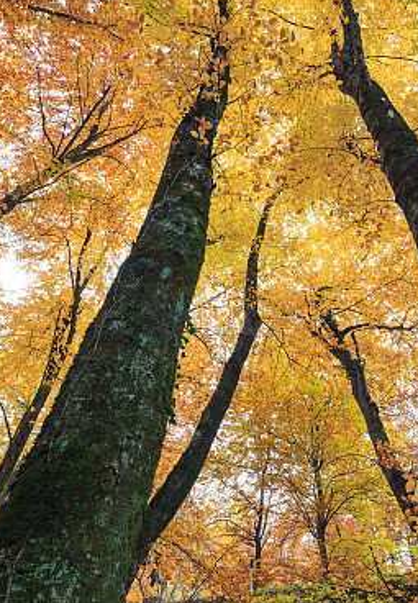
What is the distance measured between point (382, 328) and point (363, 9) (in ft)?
19.4

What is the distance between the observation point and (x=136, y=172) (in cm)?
1151

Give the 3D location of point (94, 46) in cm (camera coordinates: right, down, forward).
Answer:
(-157, -368, 811)

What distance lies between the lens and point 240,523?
1389 cm

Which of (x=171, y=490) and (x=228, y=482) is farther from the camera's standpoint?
(x=228, y=482)

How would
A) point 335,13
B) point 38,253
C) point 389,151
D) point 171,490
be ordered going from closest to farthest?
point 389,151 < point 171,490 < point 335,13 < point 38,253

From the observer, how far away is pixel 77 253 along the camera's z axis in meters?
12.1

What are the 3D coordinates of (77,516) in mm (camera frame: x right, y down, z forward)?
(-655, 1136, 2578)

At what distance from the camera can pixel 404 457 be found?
9982 mm

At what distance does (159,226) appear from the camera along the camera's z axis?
459cm

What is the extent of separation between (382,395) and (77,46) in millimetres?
9849

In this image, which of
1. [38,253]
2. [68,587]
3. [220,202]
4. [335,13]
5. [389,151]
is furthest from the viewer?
[38,253]

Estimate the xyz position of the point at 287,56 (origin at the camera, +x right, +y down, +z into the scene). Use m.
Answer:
(1.47, -4.16, 8.94)

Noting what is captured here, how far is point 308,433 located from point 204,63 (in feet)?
29.0

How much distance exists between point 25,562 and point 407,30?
33.7ft

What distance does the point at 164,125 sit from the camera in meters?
9.19

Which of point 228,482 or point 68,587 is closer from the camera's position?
point 68,587

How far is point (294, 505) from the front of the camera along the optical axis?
41.3 feet

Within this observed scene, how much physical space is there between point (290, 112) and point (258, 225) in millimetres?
2280

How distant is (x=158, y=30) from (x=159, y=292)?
722cm

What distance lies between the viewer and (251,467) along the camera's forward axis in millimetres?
12797

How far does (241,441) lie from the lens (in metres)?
13.2
